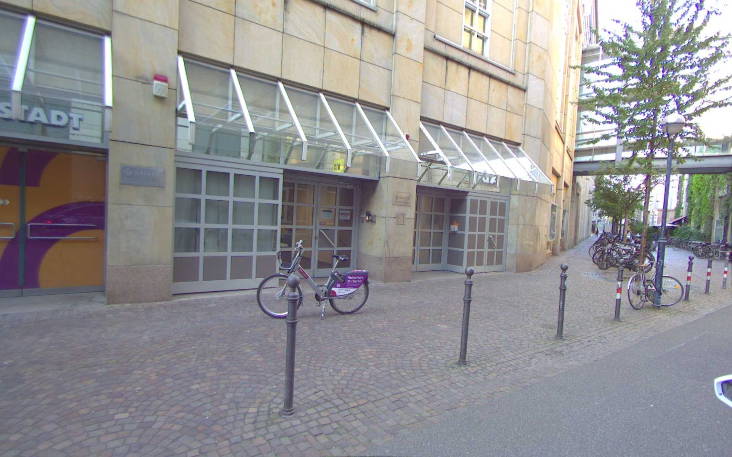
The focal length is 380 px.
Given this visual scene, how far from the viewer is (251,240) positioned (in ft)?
23.6

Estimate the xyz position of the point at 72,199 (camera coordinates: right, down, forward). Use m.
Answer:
(-4.83, -0.50, 6.12)

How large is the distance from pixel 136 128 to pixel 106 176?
805mm

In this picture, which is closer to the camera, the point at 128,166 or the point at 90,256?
the point at 128,166

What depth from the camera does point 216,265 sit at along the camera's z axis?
6806 mm

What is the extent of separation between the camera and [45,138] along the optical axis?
5.33 meters

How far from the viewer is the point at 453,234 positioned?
36.6ft

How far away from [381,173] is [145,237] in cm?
499

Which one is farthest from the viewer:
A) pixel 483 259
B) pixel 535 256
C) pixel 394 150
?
pixel 535 256

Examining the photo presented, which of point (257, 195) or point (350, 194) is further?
point (350, 194)

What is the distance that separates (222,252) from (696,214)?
47251mm

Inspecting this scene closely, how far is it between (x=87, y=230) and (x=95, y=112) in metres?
2.61

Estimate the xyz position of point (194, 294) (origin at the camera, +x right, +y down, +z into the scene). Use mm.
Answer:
(-3016, 1050, 6490)

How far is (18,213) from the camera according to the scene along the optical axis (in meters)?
5.74

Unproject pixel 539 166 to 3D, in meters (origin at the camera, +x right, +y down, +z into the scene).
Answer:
(5.89, -2.13, 12.93)

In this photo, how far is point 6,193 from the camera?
5668mm

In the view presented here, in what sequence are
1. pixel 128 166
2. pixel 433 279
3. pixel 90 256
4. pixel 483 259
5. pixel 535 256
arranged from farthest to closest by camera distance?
pixel 535 256, pixel 483 259, pixel 433 279, pixel 90 256, pixel 128 166

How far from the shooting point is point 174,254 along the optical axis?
21.1 ft

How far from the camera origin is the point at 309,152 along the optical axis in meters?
6.34

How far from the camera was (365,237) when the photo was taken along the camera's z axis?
917 centimetres

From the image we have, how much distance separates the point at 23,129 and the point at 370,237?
6.33 metres

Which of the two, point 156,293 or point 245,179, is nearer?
point 156,293

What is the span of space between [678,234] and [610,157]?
2023 cm
